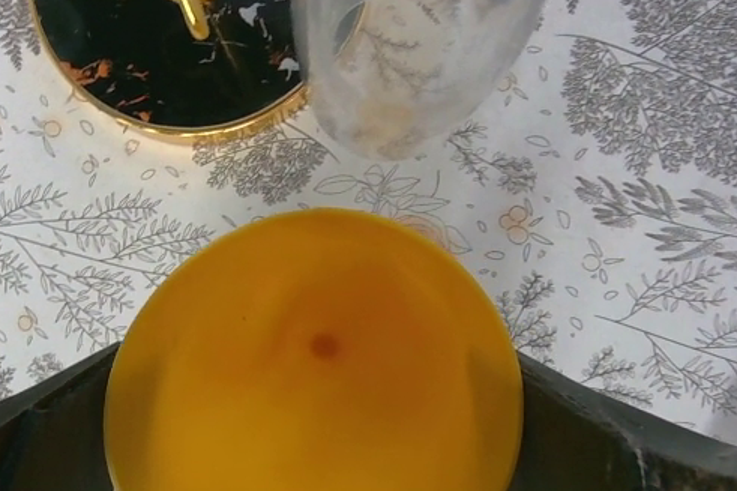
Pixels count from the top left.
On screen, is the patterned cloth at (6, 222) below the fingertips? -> no
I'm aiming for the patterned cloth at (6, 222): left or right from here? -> left
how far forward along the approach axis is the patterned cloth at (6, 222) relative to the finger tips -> 12.5 cm
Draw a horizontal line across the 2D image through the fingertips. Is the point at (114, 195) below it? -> no
